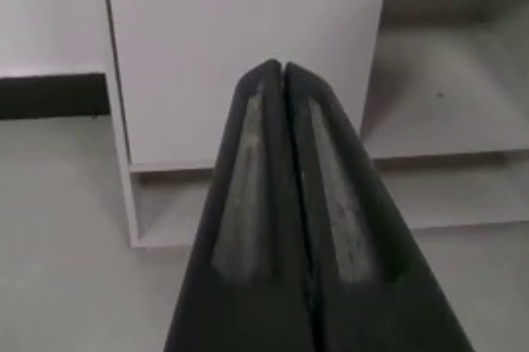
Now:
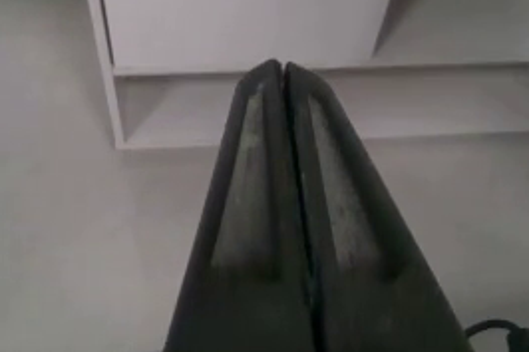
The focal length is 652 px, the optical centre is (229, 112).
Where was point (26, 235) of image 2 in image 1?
[47, 328]
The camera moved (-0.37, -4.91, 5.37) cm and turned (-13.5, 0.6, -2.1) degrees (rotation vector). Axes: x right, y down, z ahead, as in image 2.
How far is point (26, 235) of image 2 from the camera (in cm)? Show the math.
Match in image 1: (47, 328)
Lens distortion: small
Without the rotation = (47, 328) rotated by (13.5, -0.6, 2.1) degrees = (43, 161)
Parallax in y = 161 - 235 = -74 px
Pixels from centre = 161 - 112 = 49 px
Depth = (focal length * move down - pixels from centre * move ahead) / parallax = (652 * (-4.91) - 49 * 5.37) / (-74) = (-3201.32 - 263.13) / (-74) = -3464.45 / (-74) = 46.8 cm
